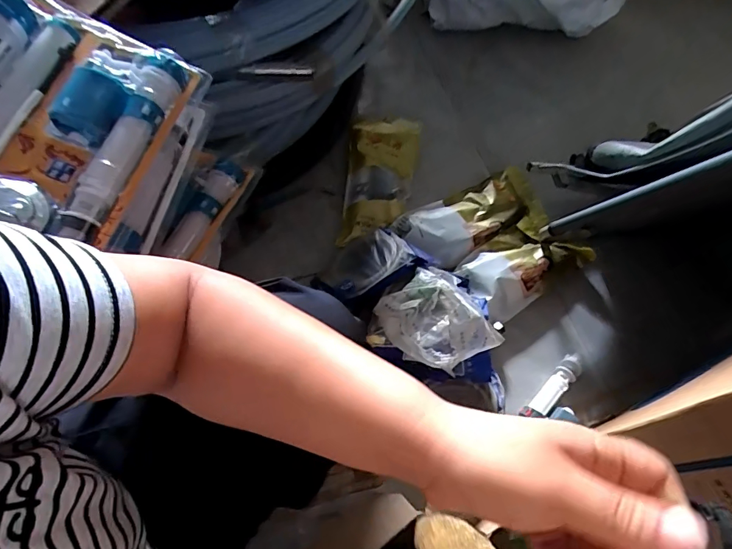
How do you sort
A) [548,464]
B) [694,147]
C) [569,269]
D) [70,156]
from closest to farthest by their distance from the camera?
1. [548,464]
2. [70,156]
3. [694,147]
4. [569,269]

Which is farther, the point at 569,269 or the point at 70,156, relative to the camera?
the point at 569,269

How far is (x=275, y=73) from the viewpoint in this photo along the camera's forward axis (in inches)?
25.69

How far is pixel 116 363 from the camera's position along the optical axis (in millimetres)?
232

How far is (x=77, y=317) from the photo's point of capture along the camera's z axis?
0.204 metres

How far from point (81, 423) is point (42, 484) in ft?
0.410

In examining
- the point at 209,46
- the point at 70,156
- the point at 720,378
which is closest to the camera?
the point at 70,156

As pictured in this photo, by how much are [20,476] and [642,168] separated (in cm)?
91.8

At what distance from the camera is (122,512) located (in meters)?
0.256

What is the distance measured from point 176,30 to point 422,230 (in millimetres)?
516

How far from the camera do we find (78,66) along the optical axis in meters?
0.401

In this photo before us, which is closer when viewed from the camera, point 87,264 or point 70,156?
point 87,264

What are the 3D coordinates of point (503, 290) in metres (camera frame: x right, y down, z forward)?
(0.263, 0.030, 0.816)

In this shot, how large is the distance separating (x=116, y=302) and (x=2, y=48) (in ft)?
1.102

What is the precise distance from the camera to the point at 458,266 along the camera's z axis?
2.831 feet

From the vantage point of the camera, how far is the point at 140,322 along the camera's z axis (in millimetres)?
266

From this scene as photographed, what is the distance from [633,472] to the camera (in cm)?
20.3

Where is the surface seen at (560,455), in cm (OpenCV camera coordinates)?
(8.8, 8.2, 19.5)

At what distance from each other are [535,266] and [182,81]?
0.689 meters

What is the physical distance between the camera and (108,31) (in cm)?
43.0

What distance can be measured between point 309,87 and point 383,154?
0.350m

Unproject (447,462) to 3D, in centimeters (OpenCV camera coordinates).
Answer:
(3.9, 9.0, 20.5)

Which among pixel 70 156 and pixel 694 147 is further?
pixel 694 147
